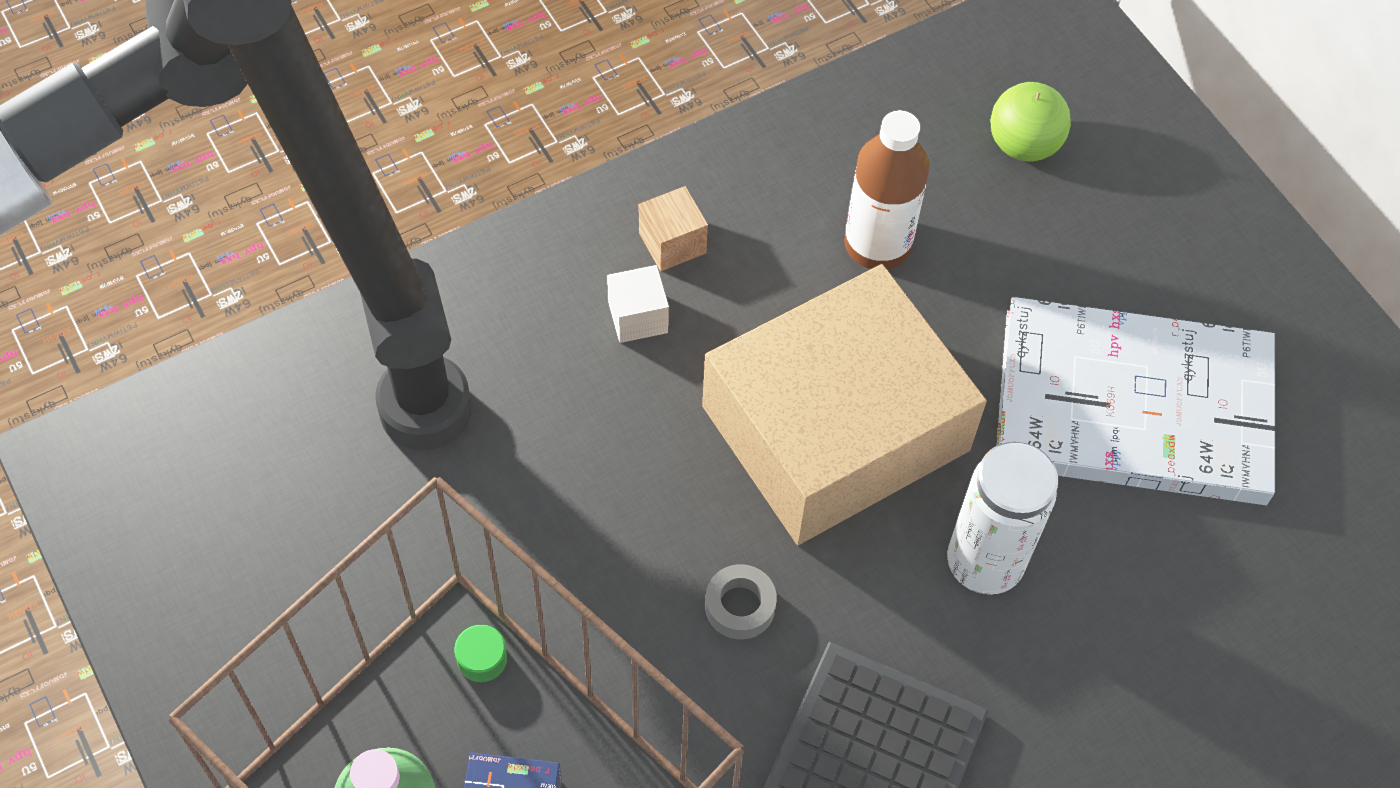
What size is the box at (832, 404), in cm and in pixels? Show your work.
Actual size ≈ 18.5 cm
Edges: (737, 457), (943, 344)
Size in the image = √((943 − 737)² + (457 − 344)²) = 235 px
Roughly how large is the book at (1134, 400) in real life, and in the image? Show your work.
Actual size ≈ 22.1 cm
Edges: (1001, 382), (1273, 419)
Size in the image = √((1273 − 1001)² + (419 − 382)²) = 275 px
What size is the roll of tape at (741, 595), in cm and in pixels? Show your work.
Actual size ≈ 5.9 cm
Edges: (741, 564), (741, 638)
Size in the image = 638 − 564 = 74 px
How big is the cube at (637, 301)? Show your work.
Actual size ≈ 5.7 cm
Edges: (631, 270), (645, 337)
Size in the image = √((645 − 631)² + (337 − 270)²) = 68 px
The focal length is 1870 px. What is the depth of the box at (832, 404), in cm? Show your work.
Depth = focal length × actual size ÷ size in the image = 1870 × 18.5 ÷ 235 = 147.2 cm
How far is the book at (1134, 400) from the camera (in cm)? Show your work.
Depth = focal length × actual size ÷ size in the image = 1870 × 22.1 ÷ 275 = 150.3 cm
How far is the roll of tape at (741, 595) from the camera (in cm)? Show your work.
Depth = focal length × actual size ÷ size in the image = 1870 × 5.9 ÷ 74 = 149.1 cm
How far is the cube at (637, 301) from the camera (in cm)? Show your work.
Depth = focal length × actual size ÷ size in the image = 1870 × 5.7 ÷ 68 = 156.8 cm
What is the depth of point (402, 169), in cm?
278.7
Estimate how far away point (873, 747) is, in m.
1.38
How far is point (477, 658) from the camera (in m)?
1.40
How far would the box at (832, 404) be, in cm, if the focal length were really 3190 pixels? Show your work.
Depth = focal length × actual size ÷ size in the image = 3190 × 18.5 ÷ 235 = 251.1 cm
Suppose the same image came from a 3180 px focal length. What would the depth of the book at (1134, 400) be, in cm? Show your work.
Depth = focal length × actual size ÷ size in the image = 3180 × 22.1 ÷ 275 = 255.6 cm
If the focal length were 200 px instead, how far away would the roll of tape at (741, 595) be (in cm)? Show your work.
Depth = focal length × actual size ÷ size in the image = 200 × 5.9 ÷ 74 = 15.9 cm
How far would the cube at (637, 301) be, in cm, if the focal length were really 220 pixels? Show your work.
Depth = focal length × actual size ÷ size in the image = 220 × 5.7 ÷ 68 = 18.4 cm
